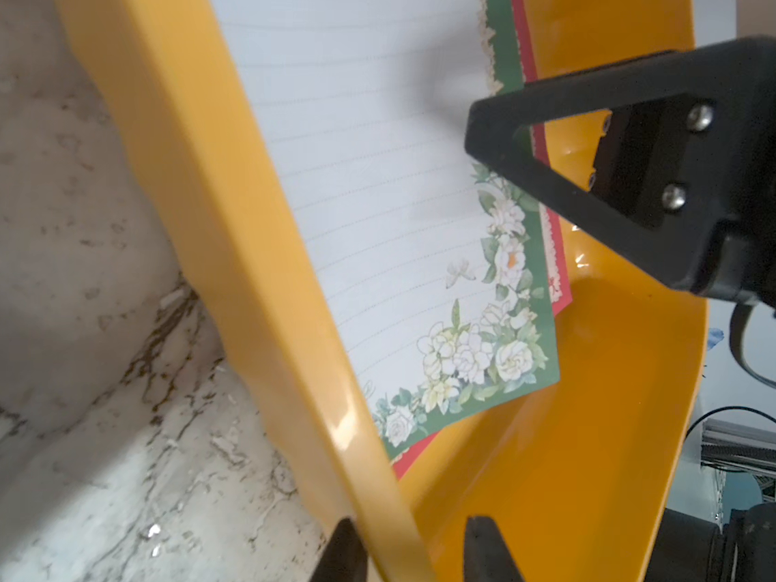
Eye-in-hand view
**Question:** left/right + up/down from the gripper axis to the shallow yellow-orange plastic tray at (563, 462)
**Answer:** Go 0.071 meters right and 0.079 meters down.

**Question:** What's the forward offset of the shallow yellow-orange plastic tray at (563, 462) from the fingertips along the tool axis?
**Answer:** 0.090 meters in the pointing direction.

